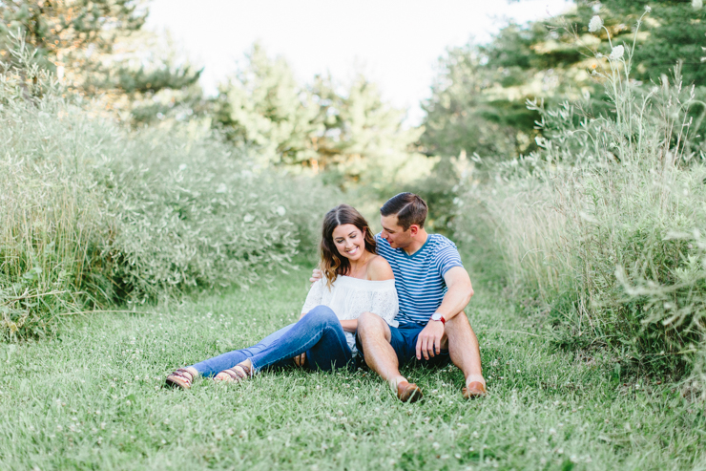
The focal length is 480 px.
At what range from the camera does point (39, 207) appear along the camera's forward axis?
3.53 m

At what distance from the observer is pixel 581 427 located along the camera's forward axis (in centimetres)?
194

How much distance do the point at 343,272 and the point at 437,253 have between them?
593mm

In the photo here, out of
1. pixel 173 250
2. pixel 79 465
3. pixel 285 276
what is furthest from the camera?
pixel 285 276

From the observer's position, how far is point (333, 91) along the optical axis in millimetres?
21828

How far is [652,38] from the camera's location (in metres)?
5.65

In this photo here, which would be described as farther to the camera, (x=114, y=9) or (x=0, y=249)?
(x=114, y=9)

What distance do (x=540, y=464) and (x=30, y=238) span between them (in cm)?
359

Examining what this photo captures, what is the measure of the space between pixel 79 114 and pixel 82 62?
171 inches

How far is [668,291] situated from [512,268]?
9.16 feet

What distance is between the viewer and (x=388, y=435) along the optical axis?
193 cm

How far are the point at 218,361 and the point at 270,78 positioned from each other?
57.8 feet

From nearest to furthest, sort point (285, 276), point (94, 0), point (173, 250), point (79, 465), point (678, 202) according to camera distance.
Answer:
point (79, 465) → point (678, 202) → point (173, 250) → point (285, 276) → point (94, 0)

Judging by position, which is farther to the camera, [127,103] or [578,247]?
[127,103]

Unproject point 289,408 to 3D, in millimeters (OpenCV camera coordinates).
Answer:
(-296, 806, 2219)

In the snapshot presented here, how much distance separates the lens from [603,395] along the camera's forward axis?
2316mm

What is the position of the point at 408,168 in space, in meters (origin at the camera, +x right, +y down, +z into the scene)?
(2.15, -2.57, 18.30)

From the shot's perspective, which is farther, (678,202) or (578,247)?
(578,247)

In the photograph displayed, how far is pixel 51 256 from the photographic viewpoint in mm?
3572

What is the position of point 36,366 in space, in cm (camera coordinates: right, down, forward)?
(-188, 78, 283)

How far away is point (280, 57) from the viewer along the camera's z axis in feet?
63.2

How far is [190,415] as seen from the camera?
2113 millimetres

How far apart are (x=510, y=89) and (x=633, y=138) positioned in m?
9.40
